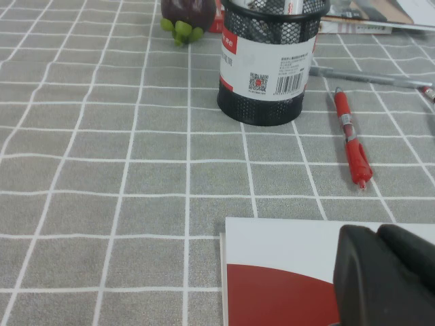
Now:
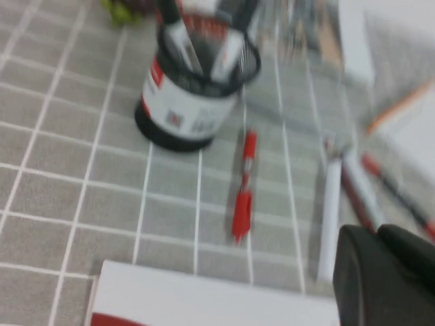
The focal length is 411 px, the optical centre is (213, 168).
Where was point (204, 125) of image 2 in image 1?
[290, 81]
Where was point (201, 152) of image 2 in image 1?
[294, 122]
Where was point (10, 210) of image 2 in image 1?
[124, 193]
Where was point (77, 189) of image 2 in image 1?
[182, 168]
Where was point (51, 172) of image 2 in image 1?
[154, 159]
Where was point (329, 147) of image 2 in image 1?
[428, 93]
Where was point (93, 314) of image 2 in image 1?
[227, 265]
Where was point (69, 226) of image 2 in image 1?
[183, 198]
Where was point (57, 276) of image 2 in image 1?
[182, 240]
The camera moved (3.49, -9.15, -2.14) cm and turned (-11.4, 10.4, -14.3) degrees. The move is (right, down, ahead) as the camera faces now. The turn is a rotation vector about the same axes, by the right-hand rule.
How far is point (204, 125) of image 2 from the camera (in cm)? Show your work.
Same point in image 1: (290, 81)
Lens distortion: small
Corrected for the turn = (290, 81) rotated by (11.4, -10.4, 14.3) degrees = (247, 8)
Parallax in y = 8 − 125 = -117 px
Pixels from centre = 8 − 168 = -160 px
Depth = (focal length × move down − pixels from centre × move ahead) / parallax = (411 × (-9.15) − (-160) × (-2.14)) / (-117) = (-3760.65 − 342.4) / (-117) = -4103.05 / (-117) = 35.1 cm
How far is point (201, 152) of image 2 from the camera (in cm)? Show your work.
Same point in image 1: (294, 122)
Lens distortion: small
Corrected for the turn = (294, 122) rotated by (11.4, -10.4, 14.3) degrees = (240, 52)
Parallax in y = 52 − 152 = -100 px
Pixels from centre = 52 − 168 = -116 px
Depth = (focal length × move down − pixels from centre × move ahead) / parallax = (411 × (-9.15) − (-116) × (-2.14)) / (-100) = (-3760.65 − 248.24) / (-100) = -4008.89 / (-100) = 40.1 cm
